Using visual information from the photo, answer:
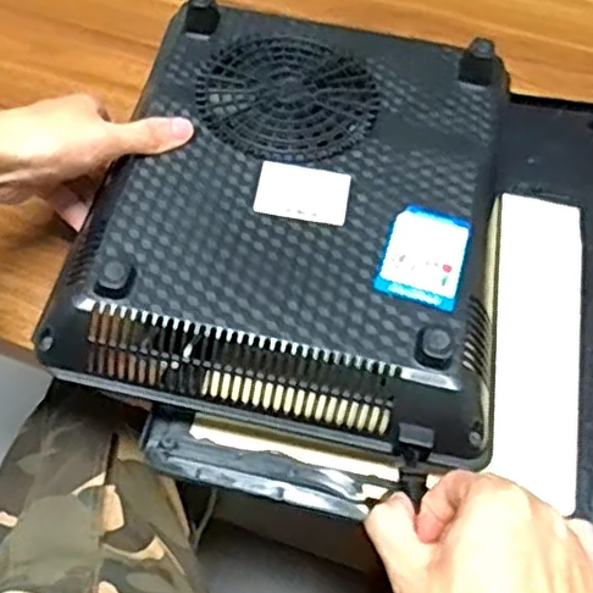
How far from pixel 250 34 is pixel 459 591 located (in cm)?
40.6

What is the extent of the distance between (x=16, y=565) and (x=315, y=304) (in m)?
0.339

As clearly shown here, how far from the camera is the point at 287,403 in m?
0.445

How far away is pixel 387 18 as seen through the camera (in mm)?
688

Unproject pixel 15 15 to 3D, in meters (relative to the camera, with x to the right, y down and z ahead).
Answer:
(-0.236, -0.236, 0.652)

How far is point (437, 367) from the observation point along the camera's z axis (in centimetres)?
43.0

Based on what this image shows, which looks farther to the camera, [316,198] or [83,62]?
[83,62]

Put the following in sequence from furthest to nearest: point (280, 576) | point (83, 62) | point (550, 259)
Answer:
1. point (280, 576)
2. point (83, 62)
3. point (550, 259)

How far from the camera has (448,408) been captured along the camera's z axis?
433 mm

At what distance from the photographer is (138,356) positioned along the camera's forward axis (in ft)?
1.446

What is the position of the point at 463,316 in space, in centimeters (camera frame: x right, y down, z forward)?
(9.3, 1.1, 45.3)

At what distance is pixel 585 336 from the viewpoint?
20.63 inches

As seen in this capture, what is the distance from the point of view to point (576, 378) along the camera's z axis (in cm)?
50.7

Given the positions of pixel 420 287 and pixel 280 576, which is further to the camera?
pixel 280 576

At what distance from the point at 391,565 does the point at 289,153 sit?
26.3 centimetres

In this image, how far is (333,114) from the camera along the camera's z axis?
535mm

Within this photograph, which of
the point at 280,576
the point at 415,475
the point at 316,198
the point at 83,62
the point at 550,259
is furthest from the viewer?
the point at 280,576

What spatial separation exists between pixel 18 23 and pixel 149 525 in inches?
16.78

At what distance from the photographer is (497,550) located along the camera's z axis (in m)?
0.348

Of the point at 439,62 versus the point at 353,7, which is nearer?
the point at 439,62

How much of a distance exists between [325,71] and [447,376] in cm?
24.4

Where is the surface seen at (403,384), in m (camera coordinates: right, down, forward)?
(0.057, 0.048, 0.432)

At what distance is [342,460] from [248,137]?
0.213 metres
